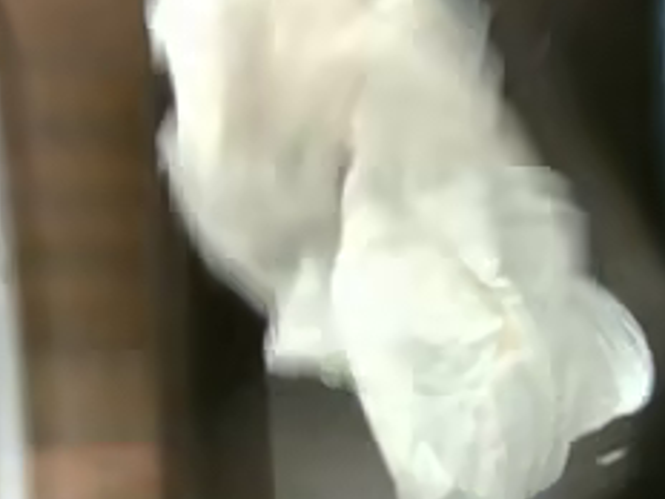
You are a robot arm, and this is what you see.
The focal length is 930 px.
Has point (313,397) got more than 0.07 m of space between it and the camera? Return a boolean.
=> True
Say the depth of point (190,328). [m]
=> 0.158 m.
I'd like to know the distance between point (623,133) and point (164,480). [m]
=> 0.097 m.
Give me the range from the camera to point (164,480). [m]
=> 0.156 m.
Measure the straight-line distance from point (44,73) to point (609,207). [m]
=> 0.098 m.
